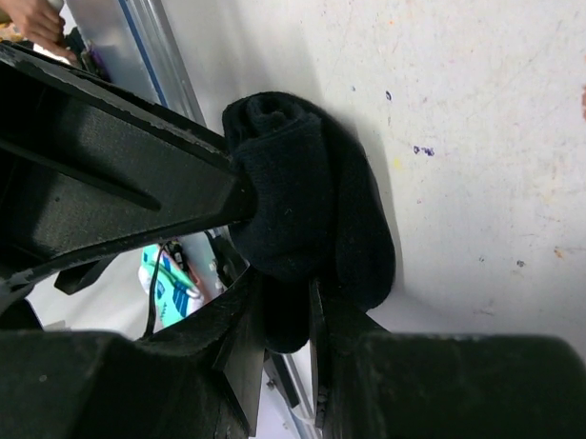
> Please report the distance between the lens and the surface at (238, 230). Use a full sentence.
Measured from the camera, the surface at (238, 230) is 12.4 cm away.
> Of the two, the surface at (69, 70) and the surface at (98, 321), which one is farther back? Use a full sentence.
Of the surface at (69, 70) and the surface at (98, 321), the one farther from the camera is the surface at (98, 321).
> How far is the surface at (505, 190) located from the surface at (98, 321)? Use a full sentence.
The surface at (505, 190) and the surface at (98, 321) sit about 119.7 cm from each other.
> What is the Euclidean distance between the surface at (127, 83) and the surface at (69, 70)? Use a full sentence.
The distance from the surface at (127, 83) to the surface at (69, 70) is 32.9 cm.
